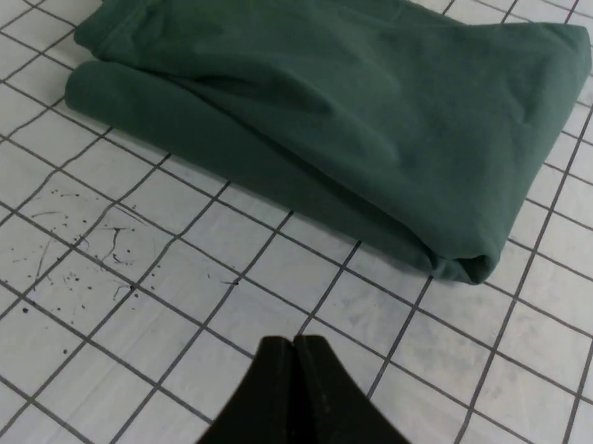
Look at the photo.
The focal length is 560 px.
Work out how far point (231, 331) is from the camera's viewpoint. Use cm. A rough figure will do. 31
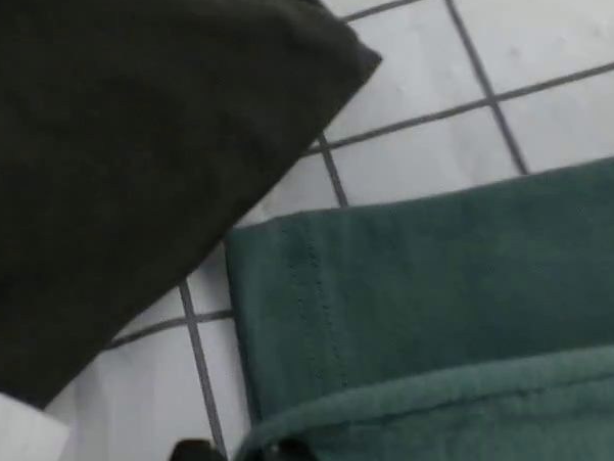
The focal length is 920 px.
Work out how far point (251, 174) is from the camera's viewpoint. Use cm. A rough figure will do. 24
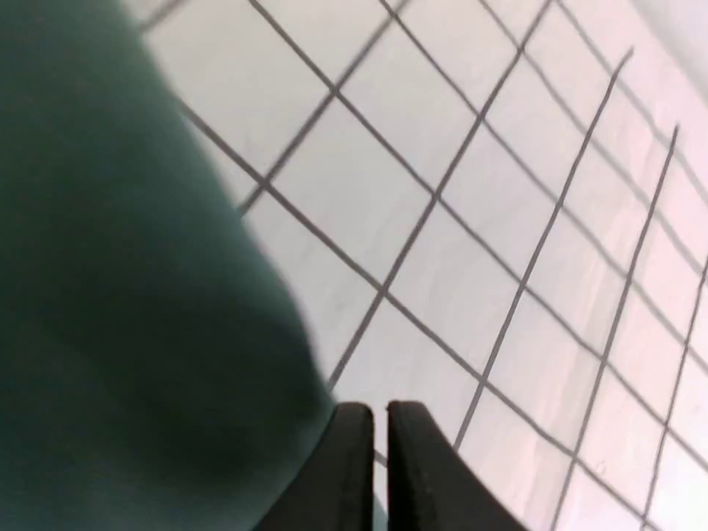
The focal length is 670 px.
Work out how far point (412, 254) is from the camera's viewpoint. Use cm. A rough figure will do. 21
